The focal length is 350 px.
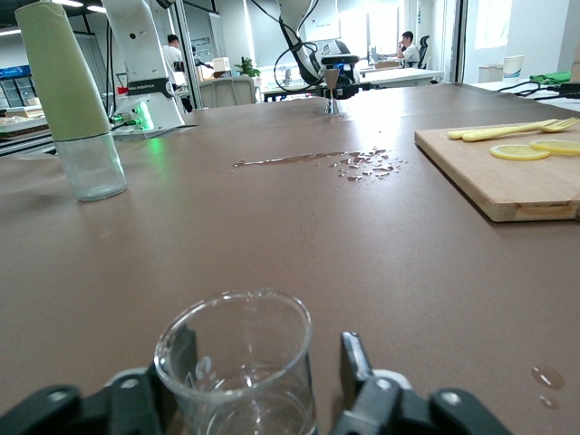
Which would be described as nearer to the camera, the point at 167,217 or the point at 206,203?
the point at 167,217

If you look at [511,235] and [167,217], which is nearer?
[511,235]

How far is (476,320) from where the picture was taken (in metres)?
0.187

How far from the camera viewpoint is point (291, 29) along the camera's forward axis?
0.993 m

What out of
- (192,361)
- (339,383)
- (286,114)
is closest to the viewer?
(192,361)

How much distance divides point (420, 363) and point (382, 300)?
51 millimetres

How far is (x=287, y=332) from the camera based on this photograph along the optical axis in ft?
0.480

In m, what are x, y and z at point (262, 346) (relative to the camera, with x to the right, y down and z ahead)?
(-0.013, 0.054, 0.147)

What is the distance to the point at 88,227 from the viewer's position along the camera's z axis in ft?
1.251

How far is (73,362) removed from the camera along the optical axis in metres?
0.191

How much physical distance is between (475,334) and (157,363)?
0.497 feet

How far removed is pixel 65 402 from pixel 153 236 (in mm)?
253

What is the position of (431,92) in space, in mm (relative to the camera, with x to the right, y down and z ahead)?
(493, -446, 1232)

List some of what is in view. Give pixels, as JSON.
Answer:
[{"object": "glass", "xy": [237, 362]}]

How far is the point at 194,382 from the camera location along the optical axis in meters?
0.132

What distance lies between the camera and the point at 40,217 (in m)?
0.429

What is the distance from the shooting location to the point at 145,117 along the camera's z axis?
98.5 cm

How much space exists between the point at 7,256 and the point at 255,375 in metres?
0.319
